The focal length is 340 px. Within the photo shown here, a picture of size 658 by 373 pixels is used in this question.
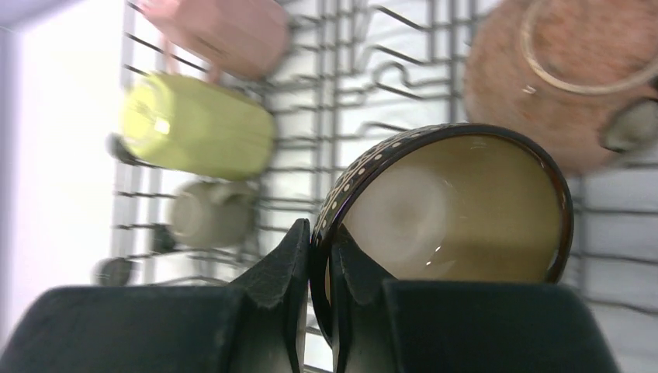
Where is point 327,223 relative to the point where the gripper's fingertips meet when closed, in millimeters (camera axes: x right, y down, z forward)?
(3, -5, -31)

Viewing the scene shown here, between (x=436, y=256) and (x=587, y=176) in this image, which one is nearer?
(x=436, y=256)

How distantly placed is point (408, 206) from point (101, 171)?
1.510 feet

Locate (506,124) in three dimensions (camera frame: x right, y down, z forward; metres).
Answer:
(0.109, -0.037, 0.202)

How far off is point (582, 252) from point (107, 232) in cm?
51.7

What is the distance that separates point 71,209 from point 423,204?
52.8 cm

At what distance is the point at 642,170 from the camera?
0.213 meters

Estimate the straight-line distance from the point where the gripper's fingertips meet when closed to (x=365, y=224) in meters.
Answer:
0.032

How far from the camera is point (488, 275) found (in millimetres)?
161

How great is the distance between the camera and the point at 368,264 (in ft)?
0.310

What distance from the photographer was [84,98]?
1.613 ft

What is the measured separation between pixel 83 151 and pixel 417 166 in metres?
0.514

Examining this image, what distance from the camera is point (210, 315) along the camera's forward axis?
3.2 cm

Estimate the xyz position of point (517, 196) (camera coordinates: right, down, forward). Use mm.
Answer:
(84, 5, 148)

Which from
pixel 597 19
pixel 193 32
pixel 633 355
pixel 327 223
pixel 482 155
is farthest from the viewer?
pixel 193 32

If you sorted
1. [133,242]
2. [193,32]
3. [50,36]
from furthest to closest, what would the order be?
[50,36], [133,242], [193,32]

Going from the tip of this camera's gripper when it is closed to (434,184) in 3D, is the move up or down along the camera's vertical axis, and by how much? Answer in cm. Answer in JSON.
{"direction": "up", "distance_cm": 1.9}

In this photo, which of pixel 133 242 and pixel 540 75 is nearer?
pixel 540 75

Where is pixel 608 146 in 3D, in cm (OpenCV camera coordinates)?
(15.4, -2.1, 18.1)

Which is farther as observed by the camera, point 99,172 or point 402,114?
point 99,172

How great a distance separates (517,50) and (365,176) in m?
0.138

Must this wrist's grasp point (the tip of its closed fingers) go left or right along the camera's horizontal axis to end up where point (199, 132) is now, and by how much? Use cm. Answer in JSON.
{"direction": "left", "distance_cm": 9.2}

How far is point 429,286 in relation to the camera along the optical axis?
34 mm

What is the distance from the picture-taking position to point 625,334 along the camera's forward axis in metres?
0.211

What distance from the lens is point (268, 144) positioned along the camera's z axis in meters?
0.321

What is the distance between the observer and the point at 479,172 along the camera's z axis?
5.96 inches

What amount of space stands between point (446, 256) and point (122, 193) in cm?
42.5
